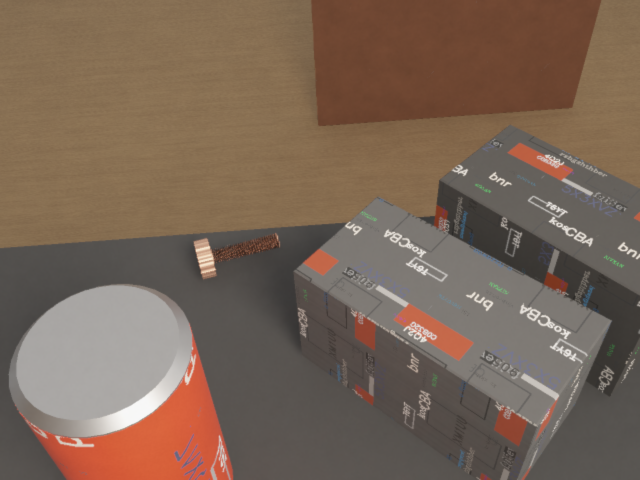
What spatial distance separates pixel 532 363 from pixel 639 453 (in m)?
0.098

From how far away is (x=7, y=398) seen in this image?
1.246 ft

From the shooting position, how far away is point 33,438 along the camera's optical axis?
1.190ft

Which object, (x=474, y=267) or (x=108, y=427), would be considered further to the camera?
(x=474, y=267)

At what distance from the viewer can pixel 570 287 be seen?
1.119ft

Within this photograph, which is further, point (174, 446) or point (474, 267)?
point (474, 267)

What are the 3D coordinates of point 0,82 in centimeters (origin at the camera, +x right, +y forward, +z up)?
(-103.2, 225.3, 50.9)

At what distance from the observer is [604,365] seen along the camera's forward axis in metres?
0.354

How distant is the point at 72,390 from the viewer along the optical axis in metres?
0.240

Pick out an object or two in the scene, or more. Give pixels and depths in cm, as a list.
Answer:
- bolt [230, 253]: 42.8 cm

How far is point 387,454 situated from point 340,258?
0.332ft

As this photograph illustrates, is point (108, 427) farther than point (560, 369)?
No

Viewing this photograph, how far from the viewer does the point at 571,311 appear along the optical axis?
313 mm

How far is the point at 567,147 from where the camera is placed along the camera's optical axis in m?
1.918

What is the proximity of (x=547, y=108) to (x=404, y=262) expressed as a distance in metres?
1.844

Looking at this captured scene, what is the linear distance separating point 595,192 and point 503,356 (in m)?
0.113

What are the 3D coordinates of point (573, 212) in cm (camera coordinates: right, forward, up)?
(12.6, 34.8, 1.4)

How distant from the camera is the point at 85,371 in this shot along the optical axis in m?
0.245
